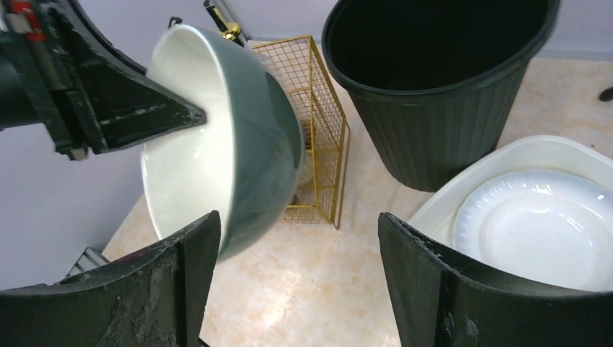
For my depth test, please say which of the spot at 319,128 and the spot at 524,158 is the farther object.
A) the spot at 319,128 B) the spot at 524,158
A) the spot at 319,128
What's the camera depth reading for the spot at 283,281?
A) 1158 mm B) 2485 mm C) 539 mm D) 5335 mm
C) 539 mm
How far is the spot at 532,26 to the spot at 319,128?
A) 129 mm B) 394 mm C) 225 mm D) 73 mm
B) 394 mm
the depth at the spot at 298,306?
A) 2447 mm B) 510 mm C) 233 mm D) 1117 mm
B) 510 mm
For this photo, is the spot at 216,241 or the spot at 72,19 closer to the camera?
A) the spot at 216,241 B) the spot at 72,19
A) the spot at 216,241
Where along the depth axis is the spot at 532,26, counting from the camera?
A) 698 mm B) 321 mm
B) 321 mm
